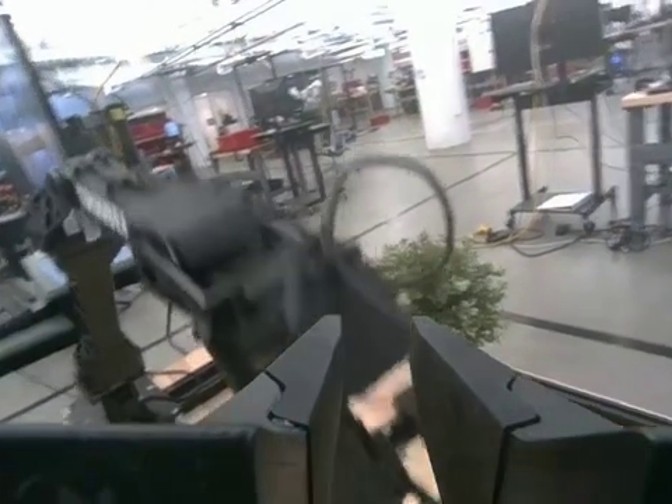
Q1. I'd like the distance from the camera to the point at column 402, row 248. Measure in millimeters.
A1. 556 millimeters.

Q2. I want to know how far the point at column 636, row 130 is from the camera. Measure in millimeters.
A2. 2672 millimeters.

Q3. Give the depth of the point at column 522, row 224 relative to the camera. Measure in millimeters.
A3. 3352 millimeters.

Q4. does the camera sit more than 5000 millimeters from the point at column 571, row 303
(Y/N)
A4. N.

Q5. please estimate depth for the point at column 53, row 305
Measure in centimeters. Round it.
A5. 108 centimeters.

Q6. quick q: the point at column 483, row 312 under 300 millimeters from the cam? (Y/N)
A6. N.

